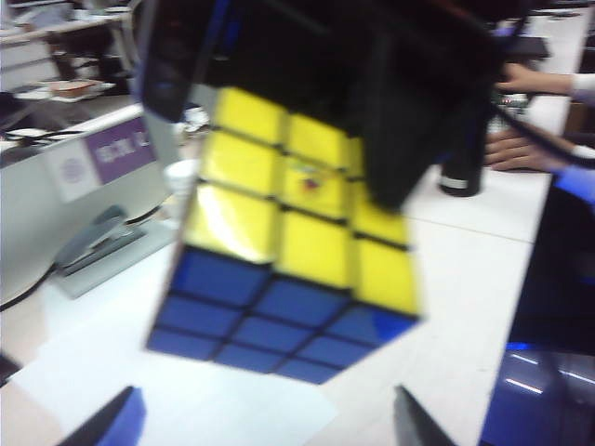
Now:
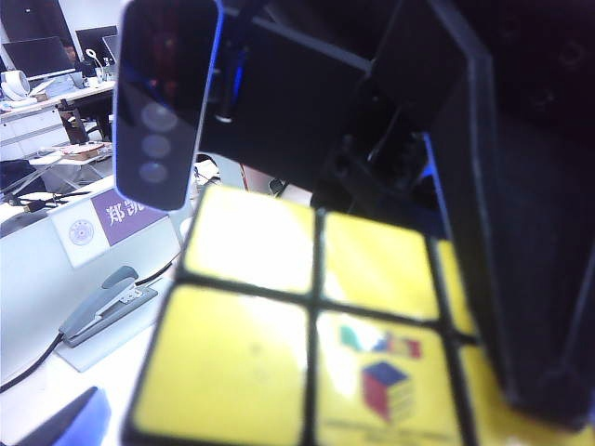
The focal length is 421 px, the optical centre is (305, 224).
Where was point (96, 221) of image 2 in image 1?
[87, 161]
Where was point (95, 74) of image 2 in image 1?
[85, 7]
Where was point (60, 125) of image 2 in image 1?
[49, 59]
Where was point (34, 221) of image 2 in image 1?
[28, 156]
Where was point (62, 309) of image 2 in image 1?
[55, 241]
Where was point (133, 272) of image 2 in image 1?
[123, 211]
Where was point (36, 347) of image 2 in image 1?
[31, 274]
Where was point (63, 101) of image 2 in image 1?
[52, 33]
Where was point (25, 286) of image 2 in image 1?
[21, 217]
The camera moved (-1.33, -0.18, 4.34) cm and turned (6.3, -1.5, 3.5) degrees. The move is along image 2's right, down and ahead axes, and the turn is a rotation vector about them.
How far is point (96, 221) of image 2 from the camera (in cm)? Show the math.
Match in image 1: (87, 161)
Lens distortion: small
With the camera's turn undone = (87, 161) rotated by (-6.3, 1.5, -3.5) degrees = (101, 221)
Shift in x = 101 - 96 = 5 px, too small to triangulate
Depth by eye ≈ 60.8 cm
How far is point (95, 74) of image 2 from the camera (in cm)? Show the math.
Match in image 1: (85, 7)
Lens distortion: small
With the camera's turn undone = (85, 7) rotated by (-6.3, 1.5, -3.5) degrees = (98, 77)
Shift in x = 98 - 95 = 3 px, too small to triangulate
Depth by eye ≈ 459.6 cm
